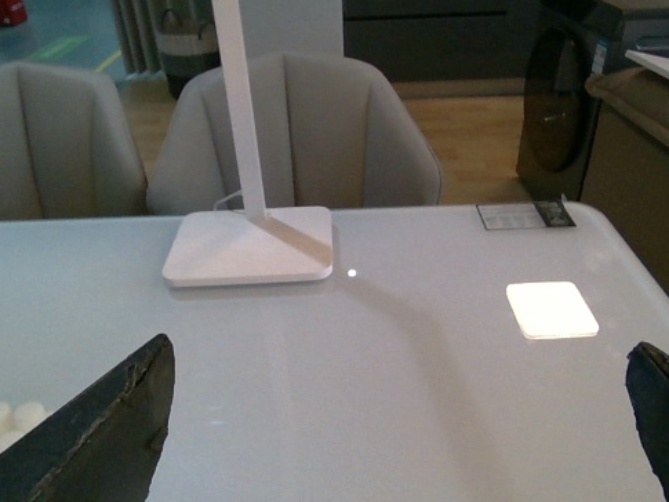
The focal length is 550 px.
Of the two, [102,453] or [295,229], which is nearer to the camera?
[102,453]

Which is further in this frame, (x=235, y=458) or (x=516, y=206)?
(x=516, y=206)

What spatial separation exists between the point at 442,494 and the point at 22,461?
1.517 ft

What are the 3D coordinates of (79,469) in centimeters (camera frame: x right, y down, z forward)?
(-3.3, 2.8, 7.2)

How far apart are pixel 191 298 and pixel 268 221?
0.574 feet

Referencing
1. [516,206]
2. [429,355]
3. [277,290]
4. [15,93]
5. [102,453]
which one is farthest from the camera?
[15,93]

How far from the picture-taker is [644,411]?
93 mm

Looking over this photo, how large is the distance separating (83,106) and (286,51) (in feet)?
1.241

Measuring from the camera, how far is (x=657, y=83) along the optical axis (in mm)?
1477

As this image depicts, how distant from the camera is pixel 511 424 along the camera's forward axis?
530mm

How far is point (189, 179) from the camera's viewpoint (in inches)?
36.22

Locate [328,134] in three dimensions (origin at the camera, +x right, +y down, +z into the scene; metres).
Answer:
(-0.010, -0.221, 1.036)

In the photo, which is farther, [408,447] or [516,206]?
[516,206]

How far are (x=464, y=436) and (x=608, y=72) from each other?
1594mm

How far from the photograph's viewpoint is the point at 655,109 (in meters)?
1.425

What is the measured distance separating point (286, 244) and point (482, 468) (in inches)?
15.73

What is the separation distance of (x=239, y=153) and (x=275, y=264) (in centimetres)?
15.6

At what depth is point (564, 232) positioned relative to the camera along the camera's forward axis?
0.808 metres

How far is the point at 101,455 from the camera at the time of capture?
7.7 cm

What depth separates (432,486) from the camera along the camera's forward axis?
48.0 centimetres

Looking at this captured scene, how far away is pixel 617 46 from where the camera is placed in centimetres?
165.5

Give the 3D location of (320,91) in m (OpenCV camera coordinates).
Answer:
(-0.025, -0.296, 1.014)

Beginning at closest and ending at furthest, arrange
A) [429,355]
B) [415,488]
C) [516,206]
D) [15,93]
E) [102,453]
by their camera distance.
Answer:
[102,453] < [415,488] < [429,355] < [516,206] < [15,93]
